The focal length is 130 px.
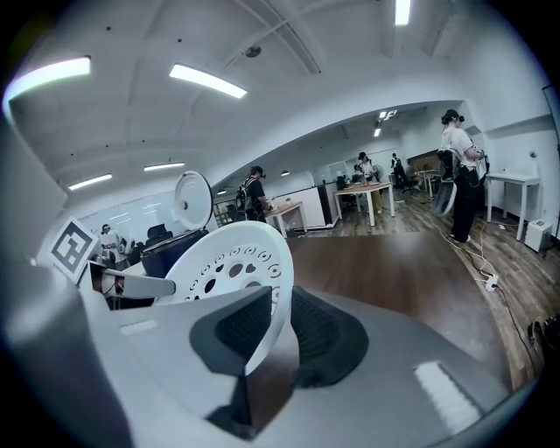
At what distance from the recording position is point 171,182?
12.851 feet

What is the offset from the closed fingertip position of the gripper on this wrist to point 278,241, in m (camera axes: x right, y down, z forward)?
(0.003, -0.032, 0.029)

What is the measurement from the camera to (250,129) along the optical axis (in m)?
3.044

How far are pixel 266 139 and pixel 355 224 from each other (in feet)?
9.533

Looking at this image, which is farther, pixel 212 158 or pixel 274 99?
pixel 212 158

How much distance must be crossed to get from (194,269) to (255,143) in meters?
3.701

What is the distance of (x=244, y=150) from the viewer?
3.393 m

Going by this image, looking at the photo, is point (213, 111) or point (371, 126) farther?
point (371, 126)

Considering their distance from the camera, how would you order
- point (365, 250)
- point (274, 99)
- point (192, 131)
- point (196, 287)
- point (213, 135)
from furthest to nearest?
point (213, 135) → point (192, 131) → point (274, 99) → point (365, 250) → point (196, 287)

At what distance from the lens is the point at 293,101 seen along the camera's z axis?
2.261 metres

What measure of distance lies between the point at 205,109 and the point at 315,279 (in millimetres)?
4113

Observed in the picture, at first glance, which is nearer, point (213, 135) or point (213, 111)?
point (213, 111)

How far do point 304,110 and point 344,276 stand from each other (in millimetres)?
3144

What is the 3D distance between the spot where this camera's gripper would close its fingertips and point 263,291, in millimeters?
18

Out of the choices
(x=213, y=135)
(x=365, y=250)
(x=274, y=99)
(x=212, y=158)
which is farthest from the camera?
(x=212, y=158)

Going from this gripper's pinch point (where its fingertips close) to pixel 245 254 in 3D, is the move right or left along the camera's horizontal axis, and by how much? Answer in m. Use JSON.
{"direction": "left", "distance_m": 0.045}

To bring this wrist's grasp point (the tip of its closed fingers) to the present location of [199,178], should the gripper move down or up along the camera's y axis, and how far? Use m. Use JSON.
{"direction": "up", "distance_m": 0.235}

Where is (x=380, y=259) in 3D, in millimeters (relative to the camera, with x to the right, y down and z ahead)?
(300, 116, 345)

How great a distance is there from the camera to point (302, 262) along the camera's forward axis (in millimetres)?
481

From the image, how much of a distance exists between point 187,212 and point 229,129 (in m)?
4.106

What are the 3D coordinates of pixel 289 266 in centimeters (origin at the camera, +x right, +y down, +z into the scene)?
(0.6, 4.0, 11.6)

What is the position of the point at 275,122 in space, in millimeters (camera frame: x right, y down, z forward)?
(-178, -2342, 2658)

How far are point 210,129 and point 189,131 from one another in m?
0.634

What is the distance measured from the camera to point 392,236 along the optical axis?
17.02 inches

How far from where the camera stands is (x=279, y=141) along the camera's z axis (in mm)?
2795

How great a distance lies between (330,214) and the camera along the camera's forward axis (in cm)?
280.5

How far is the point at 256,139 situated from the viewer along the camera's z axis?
3083mm
